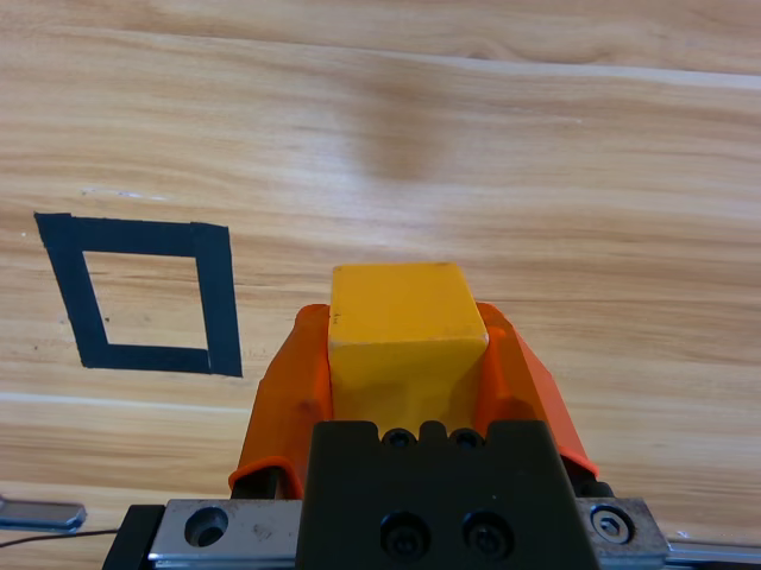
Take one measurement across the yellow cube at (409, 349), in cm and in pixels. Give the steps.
Physical size ≈ 3.9 cm
Edges: (328, 349), (484, 349)
Apparent size = 484 - 328 = 156 px
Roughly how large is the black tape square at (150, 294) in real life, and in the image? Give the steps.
Physical size ≈ 10.0 cm
Edges: (61, 289), (234, 299)
Apparent size = sqrt((234 - 61)^2 + (299 - 289)^2) = 173 px
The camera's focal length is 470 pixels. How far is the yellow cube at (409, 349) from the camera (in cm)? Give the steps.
Depth = focal length * physical size / apparent size = 470 * 3.9 / 156 = 11.8 cm
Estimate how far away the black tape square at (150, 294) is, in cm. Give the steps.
Depth = focal length * physical size / apparent size = 470 * 10.0 / 173 = 27.2 cm
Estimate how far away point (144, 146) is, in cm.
22.3
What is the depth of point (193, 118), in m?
0.22
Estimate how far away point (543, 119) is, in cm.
21.3
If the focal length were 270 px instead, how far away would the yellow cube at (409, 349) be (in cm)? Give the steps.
Depth = focal length * physical size / apparent size = 270 * 3.9 / 156 = 6.8 cm
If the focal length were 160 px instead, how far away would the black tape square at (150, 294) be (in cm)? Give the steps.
Depth = focal length * physical size / apparent size = 160 * 10.0 / 173 = 9.2 cm
